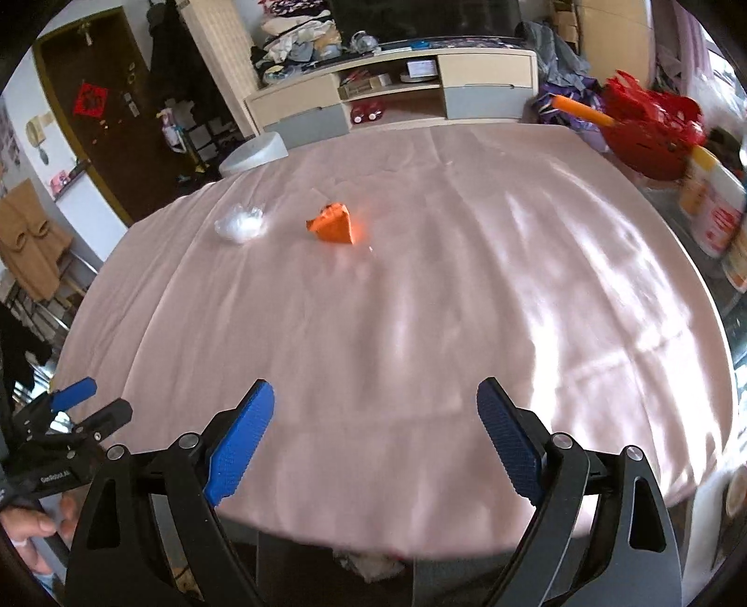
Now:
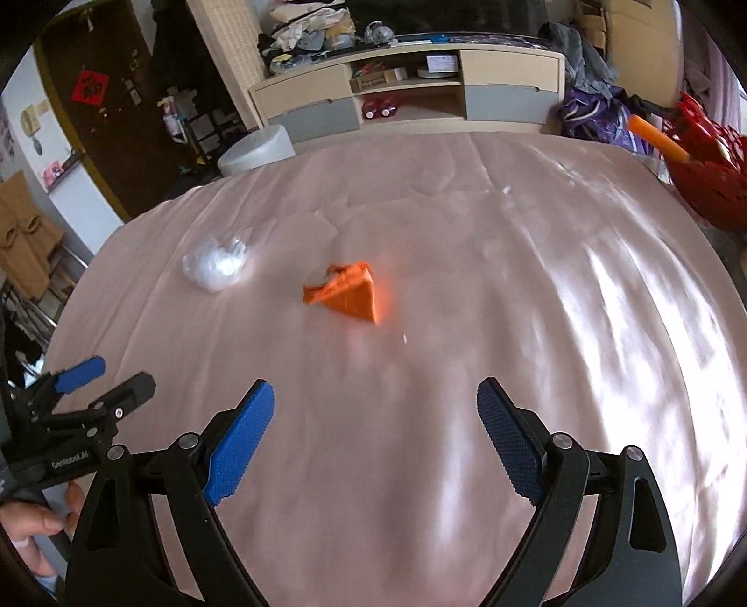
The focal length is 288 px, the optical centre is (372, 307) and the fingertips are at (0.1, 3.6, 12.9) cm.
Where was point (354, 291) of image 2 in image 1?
[338, 221]
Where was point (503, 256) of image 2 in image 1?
[440, 200]
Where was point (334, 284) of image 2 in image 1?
[324, 214]
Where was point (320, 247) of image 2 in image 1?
[316, 208]
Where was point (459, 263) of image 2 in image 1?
[408, 207]
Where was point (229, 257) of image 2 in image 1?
[251, 217]
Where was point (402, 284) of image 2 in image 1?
[370, 222]
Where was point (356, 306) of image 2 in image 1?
[340, 232]
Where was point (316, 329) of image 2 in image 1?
[312, 251]
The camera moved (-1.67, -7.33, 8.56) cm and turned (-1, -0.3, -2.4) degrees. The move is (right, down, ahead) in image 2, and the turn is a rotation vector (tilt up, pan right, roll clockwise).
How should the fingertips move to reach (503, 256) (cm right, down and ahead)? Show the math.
In image 1: (440, 200)
Lens distortion: too large to triangulate
Depth ~ 18.1 cm
Right of the camera ~ 9.0 cm
Down from the camera ~ -3.5 cm
From the fingertips = (right, down, depth) - fingertips = (9.0, -3.5, 18.1) - (0.1, 3.6, 12.9) = (8.9, -7.1, 5.2) cm
Between the fingers? no
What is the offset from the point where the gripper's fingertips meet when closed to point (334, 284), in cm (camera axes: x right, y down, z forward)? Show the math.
In image 1: (324, 214)
Lens distortion: too large to triangulate
Depth ~ 14.7 cm
Right of the camera = (x - centre x) * depth / focal length = (334 - 372) * 14.7 / 288 = -1.9 cm
Down from the camera = (y - centre y) * depth / focal length = (284 - 307) * 14.7 / 288 = -1.2 cm
From the fingertips = (right, down, depth) - fingertips = (-1.9, -1.2, 14.7) - (0.1, 3.6, 12.9) = (-2.0, -4.8, 1.8) cm
Between the fingers? no
